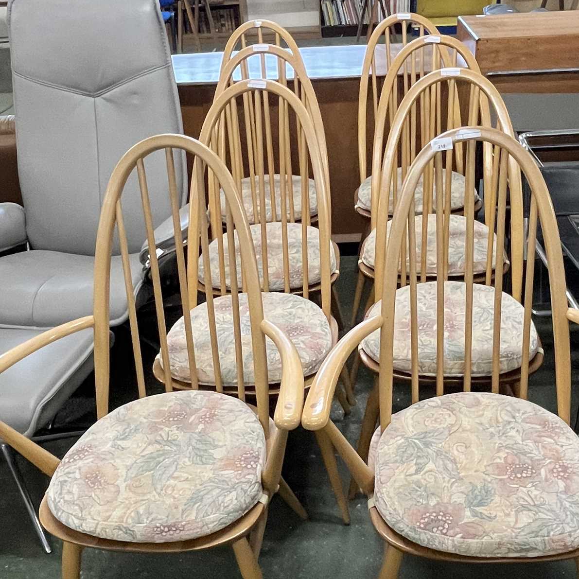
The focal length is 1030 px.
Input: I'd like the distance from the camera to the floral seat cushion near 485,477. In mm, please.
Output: 1818mm
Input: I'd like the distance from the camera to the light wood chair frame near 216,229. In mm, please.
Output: 2217mm
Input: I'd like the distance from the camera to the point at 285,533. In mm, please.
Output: 2299mm
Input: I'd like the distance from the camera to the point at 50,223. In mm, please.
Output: 2795mm
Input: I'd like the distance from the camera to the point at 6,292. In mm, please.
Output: 2528mm
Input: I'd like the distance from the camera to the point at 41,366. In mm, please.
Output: 2229mm
